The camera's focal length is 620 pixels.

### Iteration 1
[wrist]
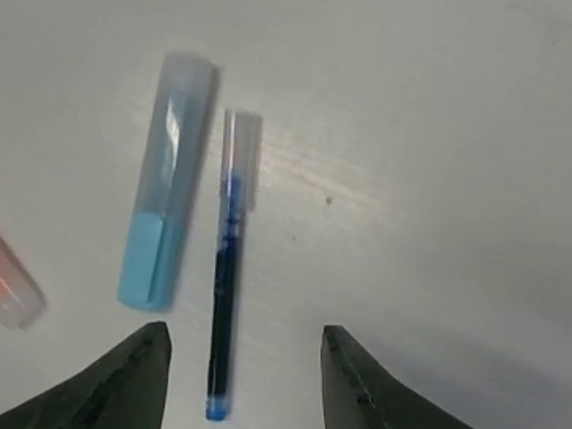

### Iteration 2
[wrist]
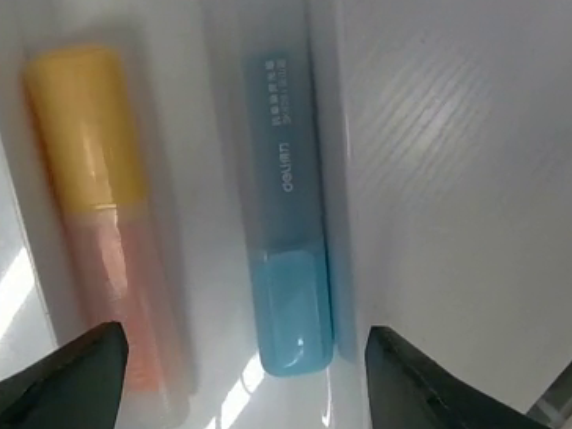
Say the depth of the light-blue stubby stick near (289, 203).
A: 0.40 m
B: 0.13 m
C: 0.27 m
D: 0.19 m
D: 0.19 m
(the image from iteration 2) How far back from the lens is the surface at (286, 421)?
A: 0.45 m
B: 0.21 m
B: 0.21 m
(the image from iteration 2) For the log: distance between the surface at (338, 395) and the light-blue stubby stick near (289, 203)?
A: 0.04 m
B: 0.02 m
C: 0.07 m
C: 0.07 m
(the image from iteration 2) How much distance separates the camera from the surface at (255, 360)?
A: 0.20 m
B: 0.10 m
A: 0.20 m
